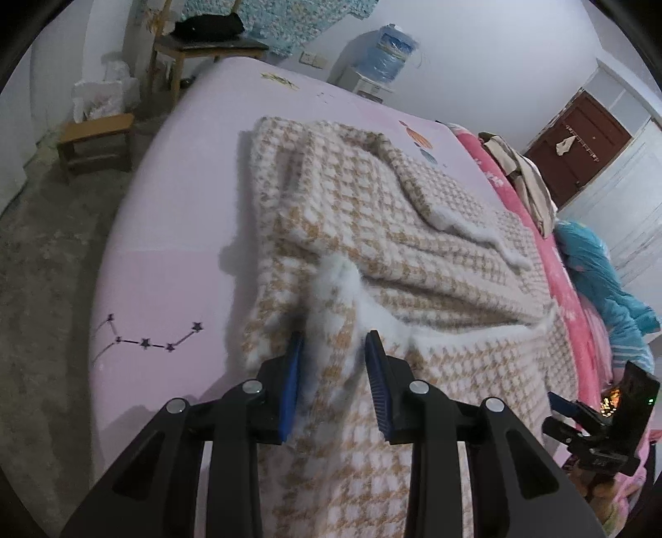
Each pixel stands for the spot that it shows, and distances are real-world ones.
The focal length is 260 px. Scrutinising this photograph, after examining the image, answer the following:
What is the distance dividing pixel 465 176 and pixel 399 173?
0.961 ft

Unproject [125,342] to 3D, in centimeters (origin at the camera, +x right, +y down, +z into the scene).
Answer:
(-10.2, 3.2, 9.4)

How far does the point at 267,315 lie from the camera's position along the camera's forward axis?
0.381ft

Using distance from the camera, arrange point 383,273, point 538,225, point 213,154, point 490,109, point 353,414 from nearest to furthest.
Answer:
1. point 353,414
2. point 383,273
3. point 213,154
4. point 538,225
5. point 490,109

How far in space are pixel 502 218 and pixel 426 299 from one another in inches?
9.88

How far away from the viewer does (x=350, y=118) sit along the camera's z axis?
0.333 meters

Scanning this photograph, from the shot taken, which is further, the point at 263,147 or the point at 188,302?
the point at 263,147

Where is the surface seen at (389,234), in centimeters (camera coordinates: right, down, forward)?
(3.9, -2.9, 16.6)

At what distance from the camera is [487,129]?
172.6 cm

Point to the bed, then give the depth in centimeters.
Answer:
[173, 232], 13.3 centimeters

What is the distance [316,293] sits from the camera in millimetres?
122

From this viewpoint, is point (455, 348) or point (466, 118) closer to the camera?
point (455, 348)

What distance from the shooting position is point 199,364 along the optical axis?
0.108m

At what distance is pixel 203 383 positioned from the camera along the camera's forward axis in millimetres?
104

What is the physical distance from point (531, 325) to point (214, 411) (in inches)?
12.41

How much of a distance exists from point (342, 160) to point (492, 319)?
183 millimetres

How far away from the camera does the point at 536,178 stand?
1.681 feet

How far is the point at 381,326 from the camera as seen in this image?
0.457ft

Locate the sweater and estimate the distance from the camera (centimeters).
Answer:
[413, 257], 16.2 centimeters
